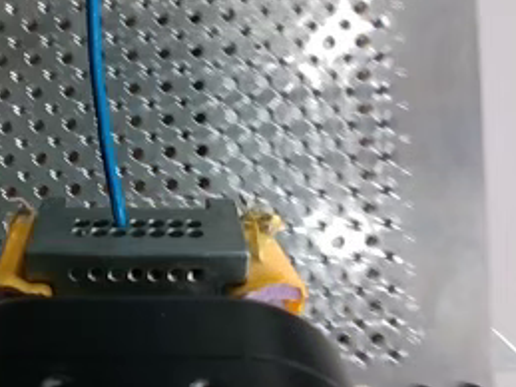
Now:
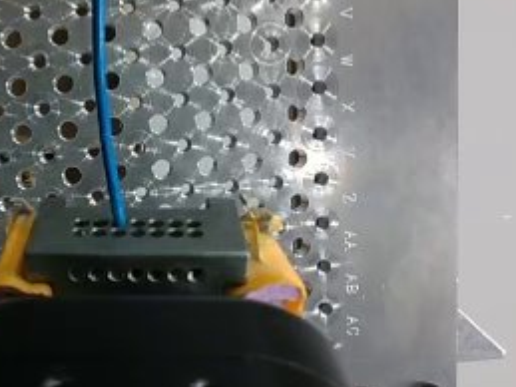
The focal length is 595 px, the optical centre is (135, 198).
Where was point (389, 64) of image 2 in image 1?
[435, 142]
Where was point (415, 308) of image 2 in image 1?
[461, 323]
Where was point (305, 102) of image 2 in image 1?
[374, 168]
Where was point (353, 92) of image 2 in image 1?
[409, 161]
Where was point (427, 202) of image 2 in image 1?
[467, 242]
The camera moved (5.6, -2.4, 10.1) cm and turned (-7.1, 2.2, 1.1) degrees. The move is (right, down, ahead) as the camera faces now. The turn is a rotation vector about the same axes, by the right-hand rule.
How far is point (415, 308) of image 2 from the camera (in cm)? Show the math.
In image 1: (461, 323)
Lens distortion: small
With the camera's turn undone = (461, 323) rotated by (7.1, -2.2, -1.1) degrees = (428, 240)
Parallax in y = 240 - 308 = -68 px
Pixels from centre = 240 - 198 = 42 px
Depth = (focal length * move down - pixels from centre * move ahead) / parallax = (595 * (-2.4) - 42 * 10.1) / (-68) = (-1428 - 424.2) / (-68) = -1852.2 / (-68) = 27.2 cm
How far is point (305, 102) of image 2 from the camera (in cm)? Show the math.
In image 1: (374, 168)
Lens distortion: small
With the camera's turn undone = (374, 168) rotated by (7.1, -2.2, -1.1) degrees = (350, 90)
Parallax in x = 350 - 305 = 45 px
Pixels from centre = 350 - 135 = 215 px
Depth = (focal length * move right - pixels from centre * move ahead) / parallax = (595 * 5.6 - 215 * 10.1) / 45 = (3332 - 2171.5) / 45 = 1160.5 / 45 = 25.8 cm
